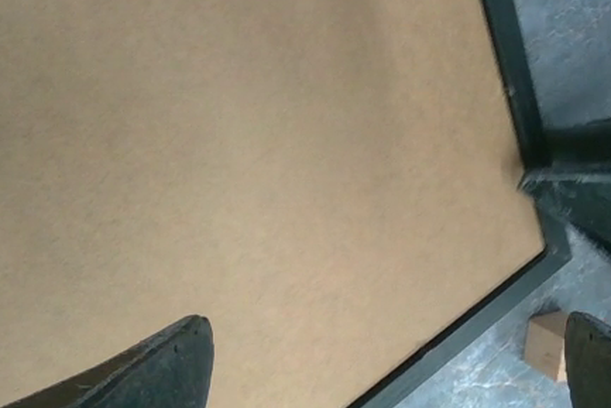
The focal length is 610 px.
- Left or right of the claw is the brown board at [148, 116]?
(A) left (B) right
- (A) left
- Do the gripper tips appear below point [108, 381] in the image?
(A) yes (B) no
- (B) no
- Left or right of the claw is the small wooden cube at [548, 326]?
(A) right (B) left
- (A) right
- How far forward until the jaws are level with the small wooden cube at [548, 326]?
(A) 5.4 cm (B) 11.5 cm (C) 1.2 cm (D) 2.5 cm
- (B) 11.5 cm
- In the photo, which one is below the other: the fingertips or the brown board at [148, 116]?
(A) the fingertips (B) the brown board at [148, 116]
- (A) the fingertips
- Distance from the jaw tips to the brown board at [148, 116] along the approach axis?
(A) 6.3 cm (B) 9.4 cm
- (B) 9.4 cm
